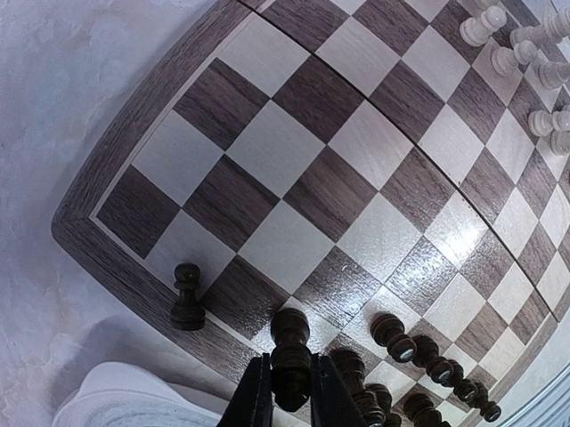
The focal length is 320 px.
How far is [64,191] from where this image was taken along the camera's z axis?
0.483ft

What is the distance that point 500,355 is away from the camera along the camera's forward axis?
0.151m

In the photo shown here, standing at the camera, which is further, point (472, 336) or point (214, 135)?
point (472, 336)

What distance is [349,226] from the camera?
13.5 cm

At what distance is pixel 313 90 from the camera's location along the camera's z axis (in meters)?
0.127

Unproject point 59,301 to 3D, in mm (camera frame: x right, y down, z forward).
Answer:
(-139, 54, 153)

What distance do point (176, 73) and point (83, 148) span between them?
73 mm

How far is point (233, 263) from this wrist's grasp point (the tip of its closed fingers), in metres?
0.054

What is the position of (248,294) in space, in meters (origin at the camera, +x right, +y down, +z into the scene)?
(-0.016, 0.035, 0.135)

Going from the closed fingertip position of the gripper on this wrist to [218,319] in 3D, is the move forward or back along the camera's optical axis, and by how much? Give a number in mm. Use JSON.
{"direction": "forward", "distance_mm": 42}

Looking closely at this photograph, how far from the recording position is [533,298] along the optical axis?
148mm

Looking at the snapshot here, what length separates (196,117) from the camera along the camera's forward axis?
0.125 m

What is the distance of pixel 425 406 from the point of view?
0.458 ft

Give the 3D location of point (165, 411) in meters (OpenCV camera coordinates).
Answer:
(-0.073, 0.120, 0.155)

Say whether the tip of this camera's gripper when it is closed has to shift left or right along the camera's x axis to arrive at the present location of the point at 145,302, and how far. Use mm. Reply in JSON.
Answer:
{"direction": "left", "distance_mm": 66}

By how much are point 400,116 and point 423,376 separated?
0.453ft

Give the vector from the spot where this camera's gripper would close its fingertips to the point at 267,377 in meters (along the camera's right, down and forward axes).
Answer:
(-0.006, -0.005, -0.014)

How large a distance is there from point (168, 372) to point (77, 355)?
0.214 feet

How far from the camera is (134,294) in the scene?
13.2cm

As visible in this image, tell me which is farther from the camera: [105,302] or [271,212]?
[105,302]

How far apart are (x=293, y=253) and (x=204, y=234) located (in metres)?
0.039

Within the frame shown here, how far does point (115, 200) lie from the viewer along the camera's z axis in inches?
4.97

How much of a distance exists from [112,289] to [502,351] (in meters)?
0.224

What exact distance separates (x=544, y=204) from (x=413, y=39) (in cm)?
12.1
